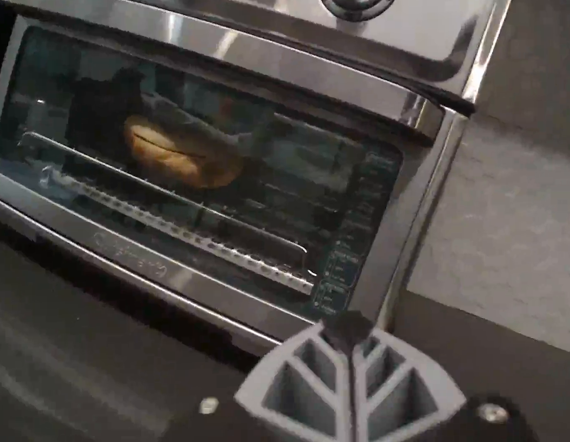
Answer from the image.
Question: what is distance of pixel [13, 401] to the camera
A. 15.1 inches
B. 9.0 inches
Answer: B.

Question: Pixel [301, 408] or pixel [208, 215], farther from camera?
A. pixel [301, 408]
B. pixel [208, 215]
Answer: B.

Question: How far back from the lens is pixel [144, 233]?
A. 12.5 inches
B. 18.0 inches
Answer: A.

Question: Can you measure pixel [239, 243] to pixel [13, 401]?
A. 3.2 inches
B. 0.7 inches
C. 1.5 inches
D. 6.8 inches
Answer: D.

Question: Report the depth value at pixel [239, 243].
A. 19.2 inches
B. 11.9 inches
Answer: B.

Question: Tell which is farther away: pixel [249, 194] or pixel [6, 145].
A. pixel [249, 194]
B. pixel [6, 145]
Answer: B.

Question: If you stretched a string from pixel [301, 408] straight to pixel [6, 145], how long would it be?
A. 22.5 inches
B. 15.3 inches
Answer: B.

